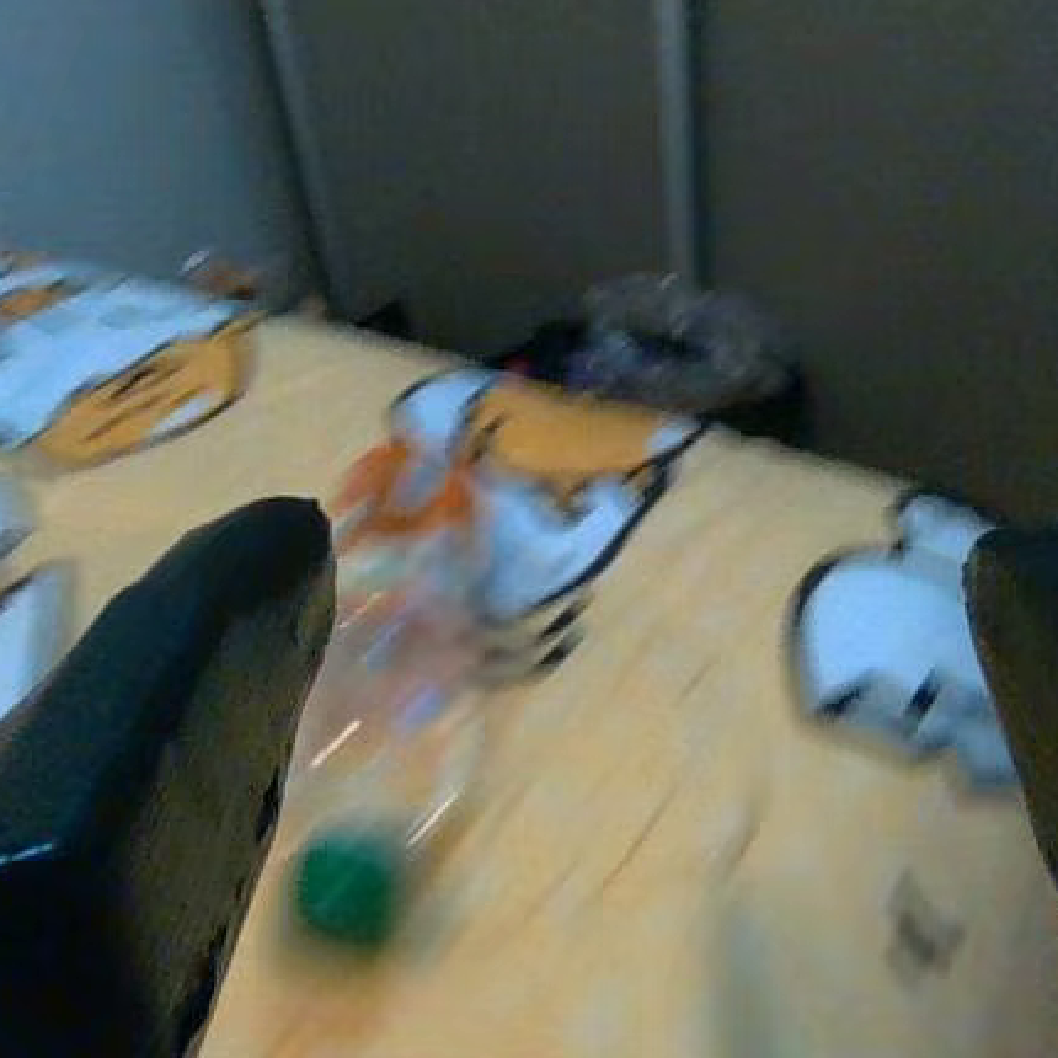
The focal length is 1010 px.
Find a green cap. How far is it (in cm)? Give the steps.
Pixel: (350, 886)
Edges: (291, 881), (398, 896)
Size in pixels = √((398 - 291)² + (896 - 881)²) = 108 px
Real size ≈ 2.5 cm
Distance = focal length × real size / size in pixels = 1010 × 2.5 / 108 = 23.4 cm
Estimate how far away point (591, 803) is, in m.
0.265
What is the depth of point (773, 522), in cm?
36.5
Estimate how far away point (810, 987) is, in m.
0.235
